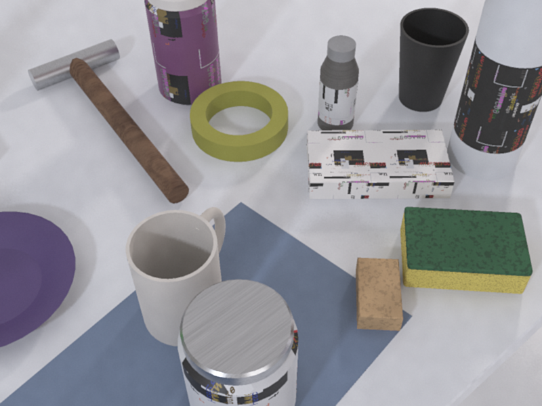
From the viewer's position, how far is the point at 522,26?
0.61m

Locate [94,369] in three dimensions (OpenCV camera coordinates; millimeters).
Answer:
(-153, 145, 602)

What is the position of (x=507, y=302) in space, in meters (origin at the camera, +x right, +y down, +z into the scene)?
(0.220, 0.093, 0.645)

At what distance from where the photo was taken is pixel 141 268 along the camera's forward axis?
60.7cm

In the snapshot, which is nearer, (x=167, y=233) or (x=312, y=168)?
(x=167, y=233)

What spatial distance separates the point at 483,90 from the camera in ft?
2.20

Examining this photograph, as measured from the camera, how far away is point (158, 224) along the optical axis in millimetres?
595

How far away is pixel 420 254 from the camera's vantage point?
640mm

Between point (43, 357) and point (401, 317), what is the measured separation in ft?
1.04

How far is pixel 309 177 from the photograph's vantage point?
726 millimetres

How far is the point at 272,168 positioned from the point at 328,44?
0.478 feet

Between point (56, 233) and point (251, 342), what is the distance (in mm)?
283

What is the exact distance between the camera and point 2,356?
2.012ft

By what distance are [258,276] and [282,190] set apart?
11.5 cm

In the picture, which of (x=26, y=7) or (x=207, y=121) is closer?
(x=207, y=121)

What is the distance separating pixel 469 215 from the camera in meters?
0.67

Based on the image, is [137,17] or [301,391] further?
[137,17]
